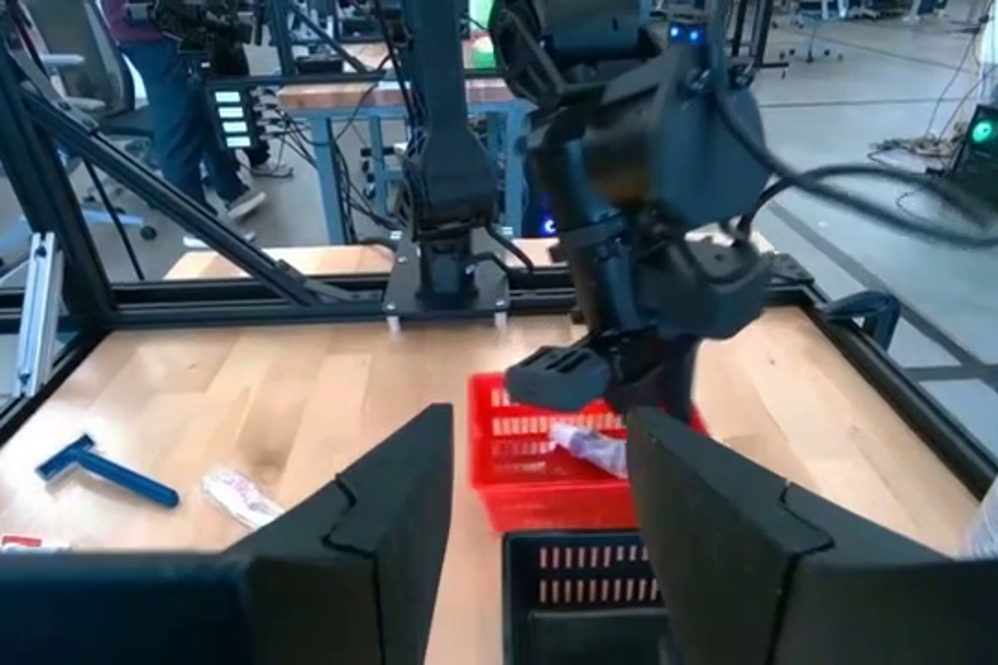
Query: What's the horizontal offset of the black basket at pixel <581, 597> from the tool tip in this view?
[1] right by 4.0 cm
[2] left by 4.0 cm
Result: 1
Query: up or down, end-effector frame, gripper line to the black basket at pixel <581, 597>, how far
[1] up by 20.1 cm
[2] down by 20.1 cm
Result: 2
Query: Suppose you drive the end effector forward by 40 cm. Would you still come up short of the black basket at pixel <581, 597>?
[1] Yes
[2] No
Result: 2
